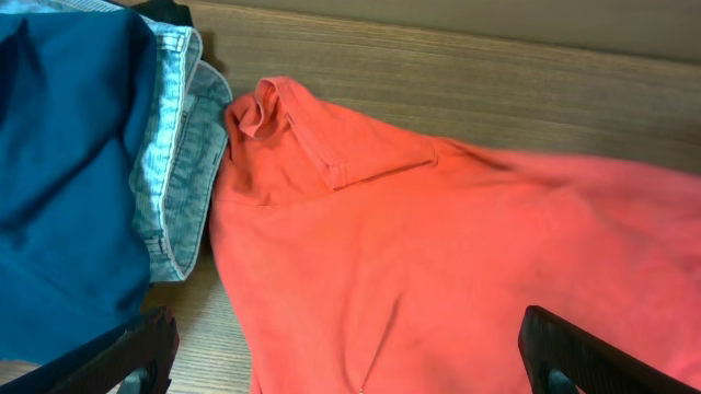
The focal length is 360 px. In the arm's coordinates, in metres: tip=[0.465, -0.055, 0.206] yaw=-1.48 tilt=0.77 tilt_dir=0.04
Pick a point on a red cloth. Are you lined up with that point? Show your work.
Red cloth: pixel (395, 233)
Going straight down, the gripper lands at: (336, 316)
Offset right in the image ≈ 0.052 m
Offset up in the image ≈ 0.073 m
Image right, in the arm's axes = (cos(yaw), sin(yaw)) = (cos(-1.48), sin(-1.48)) = (0.091, -0.996)
Image up, in the arm's axes = (-sin(yaw), cos(yaw)) = (0.996, 0.091)
Move = offset right × image right + offset up × image up = 0.052 × (0.091, -0.996) + 0.073 × (0.996, 0.091) = (0.077, -0.045) m
Goal = tip + move = (0.465, -0.055) + (0.077, -0.045) = (0.542, -0.100) m
Length of the move = √(0.077² + (-0.045)²) = 0.089 m
Lined up (within 0.02 m)? 0.089 ≥ 0.02, so no
